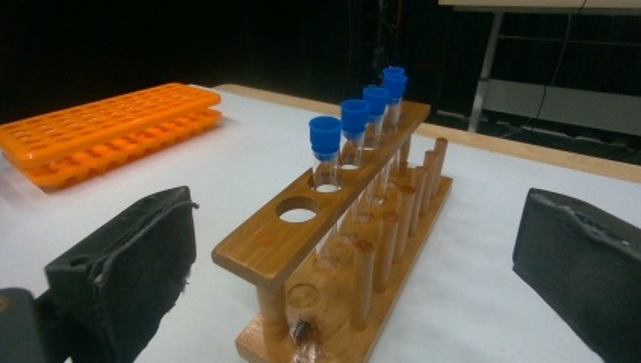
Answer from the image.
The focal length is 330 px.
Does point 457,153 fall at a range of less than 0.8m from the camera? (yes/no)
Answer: Yes.
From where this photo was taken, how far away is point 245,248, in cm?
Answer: Looks like 14.6cm.
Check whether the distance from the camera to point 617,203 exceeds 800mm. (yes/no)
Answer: No.
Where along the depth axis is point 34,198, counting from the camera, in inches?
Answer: Estimated at 13.3in.
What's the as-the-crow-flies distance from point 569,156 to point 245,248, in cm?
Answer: Looks like 46.7cm.
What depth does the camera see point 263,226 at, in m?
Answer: Estimated at 0.158m.
